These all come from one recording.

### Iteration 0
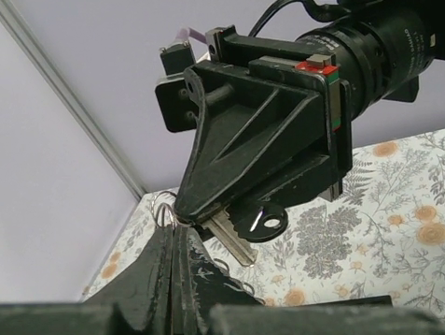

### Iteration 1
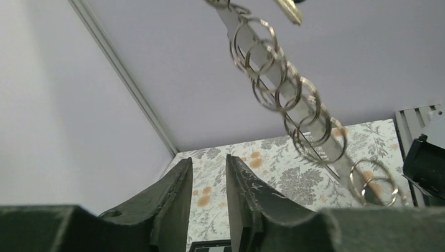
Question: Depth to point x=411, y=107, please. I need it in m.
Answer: 0.677 m

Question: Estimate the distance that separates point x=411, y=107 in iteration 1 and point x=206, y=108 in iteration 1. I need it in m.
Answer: 0.557 m

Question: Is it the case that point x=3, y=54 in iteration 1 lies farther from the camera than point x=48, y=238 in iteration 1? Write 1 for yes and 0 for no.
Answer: 1

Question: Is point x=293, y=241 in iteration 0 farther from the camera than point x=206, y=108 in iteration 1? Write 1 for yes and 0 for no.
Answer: 0

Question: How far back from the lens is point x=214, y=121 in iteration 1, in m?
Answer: 0.900 m

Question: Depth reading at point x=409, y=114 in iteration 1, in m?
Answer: 0.665 m

